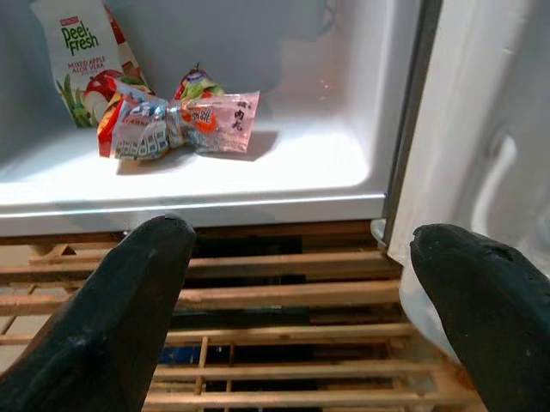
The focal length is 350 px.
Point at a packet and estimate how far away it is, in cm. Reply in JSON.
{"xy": [88, 49], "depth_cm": 33.5}
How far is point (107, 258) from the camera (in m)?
0.071
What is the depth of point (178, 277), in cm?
9.2
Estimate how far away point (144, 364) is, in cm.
7.1
